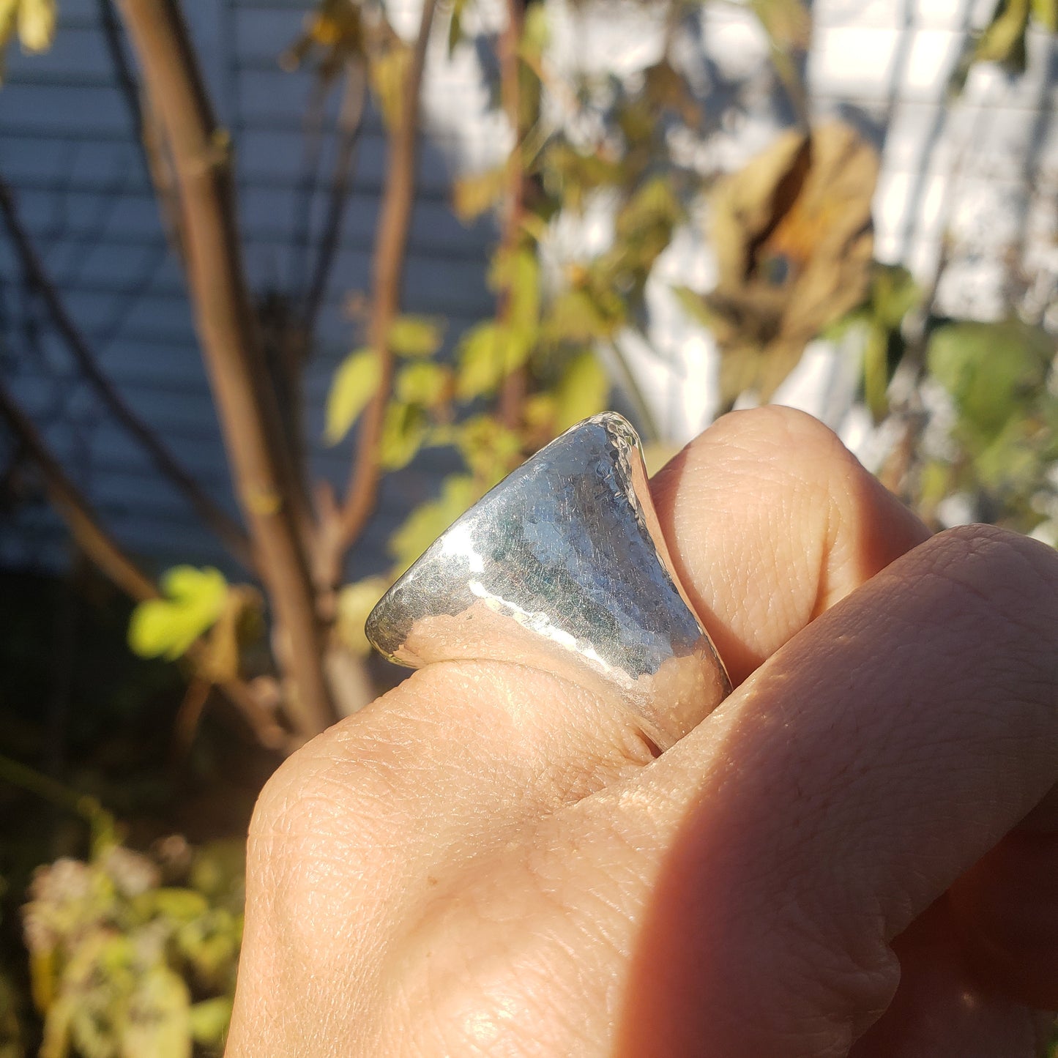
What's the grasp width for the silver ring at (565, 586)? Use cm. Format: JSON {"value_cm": 2.3}
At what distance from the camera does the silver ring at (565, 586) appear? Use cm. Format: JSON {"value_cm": 8.8}
